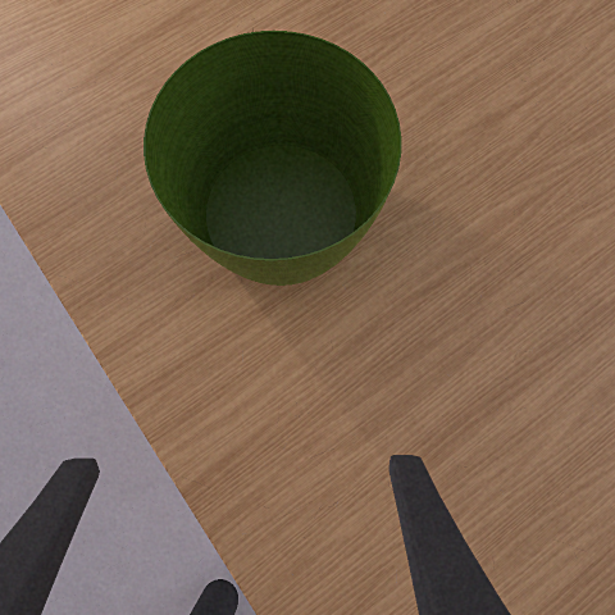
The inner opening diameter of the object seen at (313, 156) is 7 inches.
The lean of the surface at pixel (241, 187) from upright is 90 degrees.
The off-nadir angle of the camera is 13 degrees.
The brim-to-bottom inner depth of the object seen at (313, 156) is 5 inches.
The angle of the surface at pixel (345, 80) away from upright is 4 degrees.
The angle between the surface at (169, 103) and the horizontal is 87 degrees.
